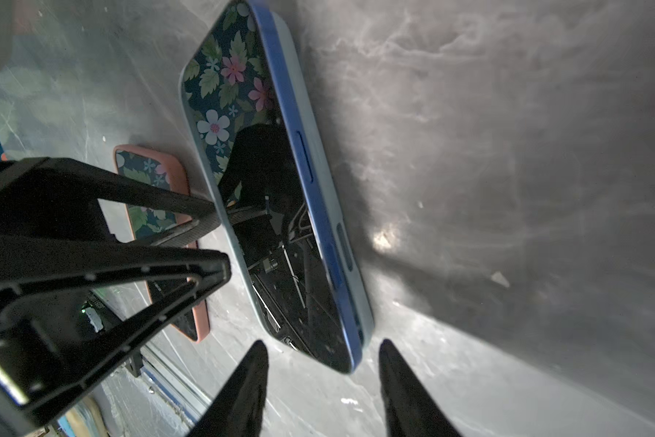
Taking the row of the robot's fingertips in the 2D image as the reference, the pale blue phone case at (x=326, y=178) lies above it.
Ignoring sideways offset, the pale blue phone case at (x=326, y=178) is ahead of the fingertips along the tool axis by 3.8 cm.
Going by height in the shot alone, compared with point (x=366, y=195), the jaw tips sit lower.
